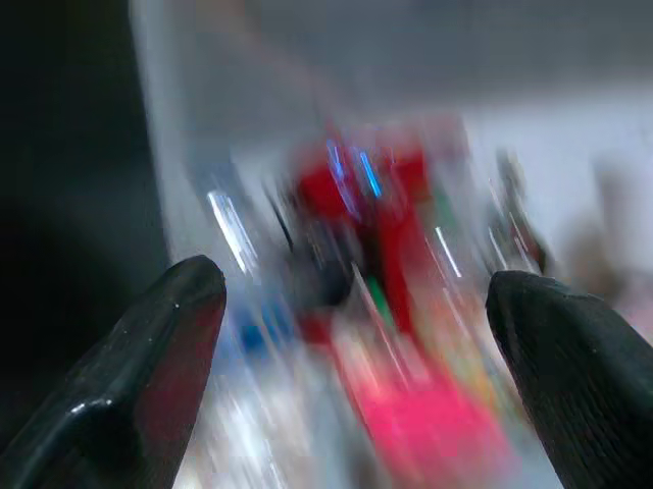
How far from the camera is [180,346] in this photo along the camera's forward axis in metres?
0.071

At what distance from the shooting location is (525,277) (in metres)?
0.092

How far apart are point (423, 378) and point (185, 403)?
0.631ft

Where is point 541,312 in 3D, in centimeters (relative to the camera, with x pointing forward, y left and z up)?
(7.8, -4.0, -1.3)

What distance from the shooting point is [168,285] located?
0.080 m

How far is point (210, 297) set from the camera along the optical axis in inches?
3.47

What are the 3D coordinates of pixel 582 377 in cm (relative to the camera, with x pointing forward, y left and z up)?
(6.6, -4.0, -2.1)

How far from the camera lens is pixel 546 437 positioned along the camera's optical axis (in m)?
0.076

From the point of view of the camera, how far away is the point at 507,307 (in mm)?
91

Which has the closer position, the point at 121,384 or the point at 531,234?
the point at 121,384

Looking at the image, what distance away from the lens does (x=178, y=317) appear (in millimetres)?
70

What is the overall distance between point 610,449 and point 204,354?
73 millimetres

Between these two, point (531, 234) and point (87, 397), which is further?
point (531, 234)

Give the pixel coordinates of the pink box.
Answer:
(429, 418)

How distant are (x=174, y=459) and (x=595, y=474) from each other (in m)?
0.069

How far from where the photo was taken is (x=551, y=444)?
74 mm

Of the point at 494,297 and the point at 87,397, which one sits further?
the point at 494,297
